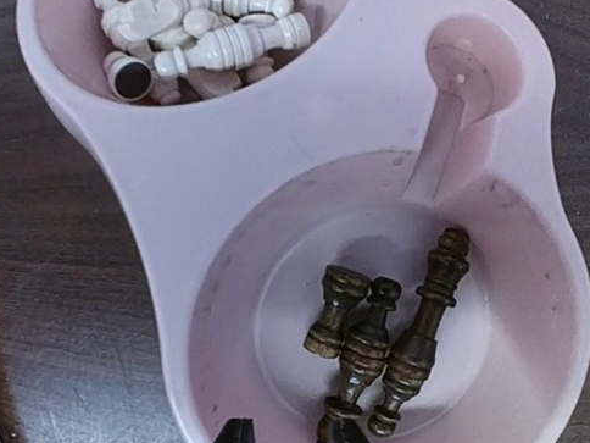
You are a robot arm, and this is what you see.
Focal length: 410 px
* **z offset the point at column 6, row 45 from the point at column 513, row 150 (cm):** 5.7
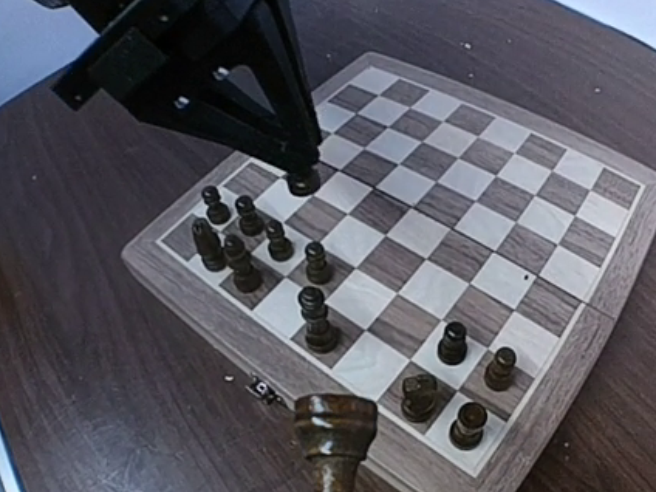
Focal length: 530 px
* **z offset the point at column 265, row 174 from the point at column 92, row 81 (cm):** 21.7
